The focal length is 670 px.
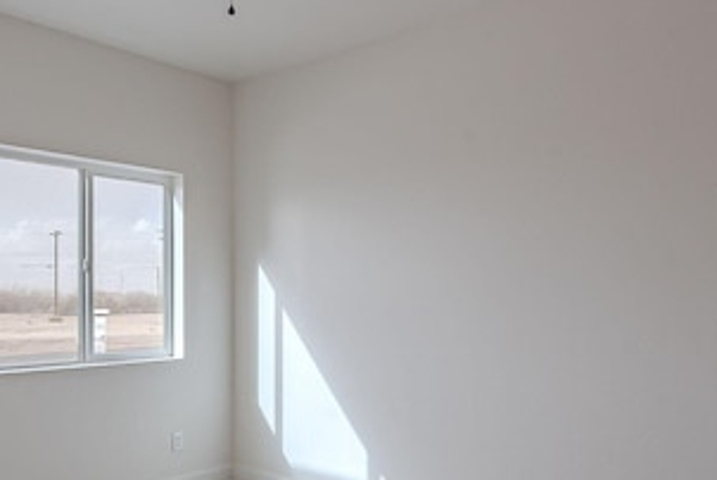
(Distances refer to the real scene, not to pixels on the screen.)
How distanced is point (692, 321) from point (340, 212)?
6.37 ft

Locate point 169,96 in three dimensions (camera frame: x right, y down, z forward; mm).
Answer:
(-1201, -891, 4223)

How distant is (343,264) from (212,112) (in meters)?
1.45

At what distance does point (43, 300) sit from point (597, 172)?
2.95 meters

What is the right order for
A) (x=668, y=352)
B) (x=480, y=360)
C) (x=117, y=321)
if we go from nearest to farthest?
(x=668, y=352) → (x=480, y=360) → (x=117, y=321)

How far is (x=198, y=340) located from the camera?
427 centimetres

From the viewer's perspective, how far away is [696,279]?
2795 millimetres

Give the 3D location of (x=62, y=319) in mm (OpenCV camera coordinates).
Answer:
(-1704, 461, 3713)

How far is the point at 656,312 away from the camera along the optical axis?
288 centimetres

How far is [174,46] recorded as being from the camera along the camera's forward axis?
3.91 m

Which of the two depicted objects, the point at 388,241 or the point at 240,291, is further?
the point at 240,291

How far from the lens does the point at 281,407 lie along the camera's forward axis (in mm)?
4166

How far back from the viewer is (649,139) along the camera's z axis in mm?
2937

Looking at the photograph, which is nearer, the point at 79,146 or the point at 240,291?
the point at 79,146

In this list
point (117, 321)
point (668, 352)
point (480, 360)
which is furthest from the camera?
point (117, 321)

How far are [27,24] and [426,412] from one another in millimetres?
2934

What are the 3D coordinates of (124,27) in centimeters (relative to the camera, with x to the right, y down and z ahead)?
(-127, -113, 363)

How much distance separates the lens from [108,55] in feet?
12.8

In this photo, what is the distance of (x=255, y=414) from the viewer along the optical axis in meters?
4.31

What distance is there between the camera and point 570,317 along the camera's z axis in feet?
10.1

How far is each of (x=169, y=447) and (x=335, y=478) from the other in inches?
42.1

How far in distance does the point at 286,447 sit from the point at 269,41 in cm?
244
